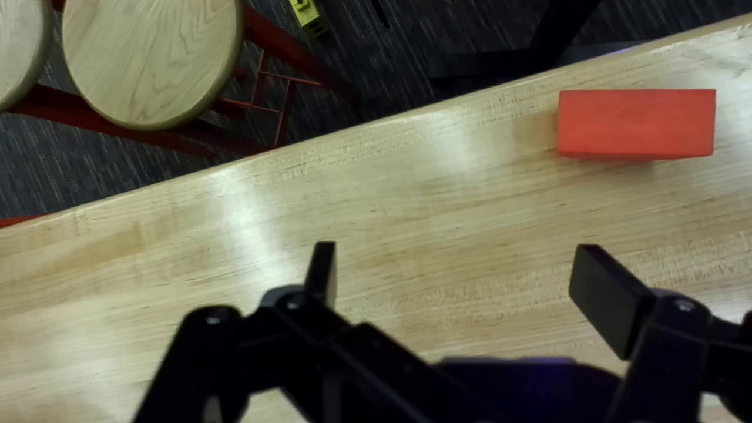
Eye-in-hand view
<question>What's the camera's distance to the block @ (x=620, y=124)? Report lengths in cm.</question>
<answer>24.8</answer>
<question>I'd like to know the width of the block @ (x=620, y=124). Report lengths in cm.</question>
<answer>4.0</answer>
